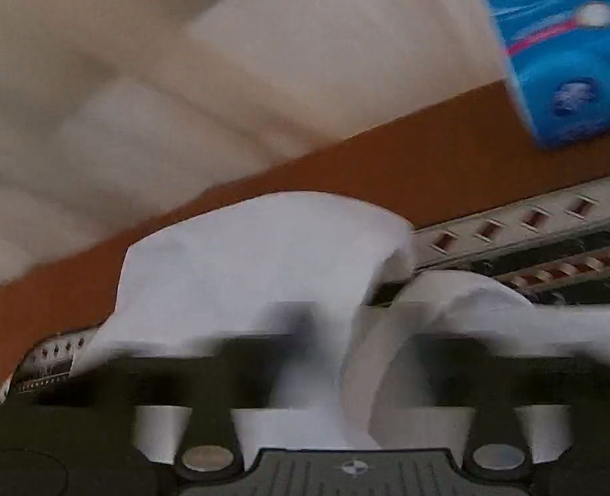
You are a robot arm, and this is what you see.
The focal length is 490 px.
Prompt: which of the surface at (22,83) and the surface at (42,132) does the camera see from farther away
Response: The surface at (42,132).

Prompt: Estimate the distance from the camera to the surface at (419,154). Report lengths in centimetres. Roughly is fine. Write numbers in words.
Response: Twenty-five centimetres.

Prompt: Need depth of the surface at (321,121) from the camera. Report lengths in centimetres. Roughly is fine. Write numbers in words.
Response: Thirty centimetres.

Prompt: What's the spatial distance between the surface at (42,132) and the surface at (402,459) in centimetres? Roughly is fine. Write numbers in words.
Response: Thirty-five centimetres.

